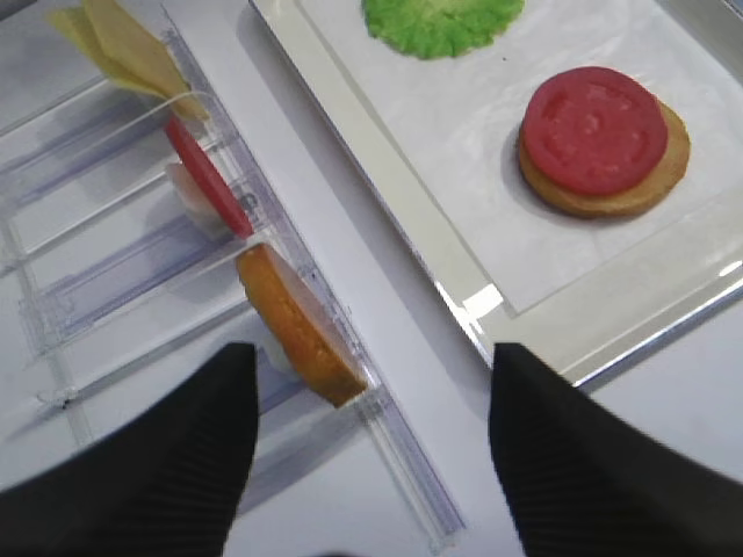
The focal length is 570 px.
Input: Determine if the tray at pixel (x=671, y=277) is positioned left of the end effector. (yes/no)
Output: No
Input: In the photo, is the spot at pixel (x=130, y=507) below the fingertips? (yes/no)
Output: Yes
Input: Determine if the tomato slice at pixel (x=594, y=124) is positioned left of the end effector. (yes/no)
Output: No
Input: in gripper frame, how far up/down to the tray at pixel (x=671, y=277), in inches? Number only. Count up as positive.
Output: -2.6
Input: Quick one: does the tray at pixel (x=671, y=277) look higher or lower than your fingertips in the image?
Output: Higher
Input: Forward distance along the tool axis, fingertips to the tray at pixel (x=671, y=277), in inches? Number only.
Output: 7.8
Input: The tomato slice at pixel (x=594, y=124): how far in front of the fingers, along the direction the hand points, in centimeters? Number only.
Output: 24.3
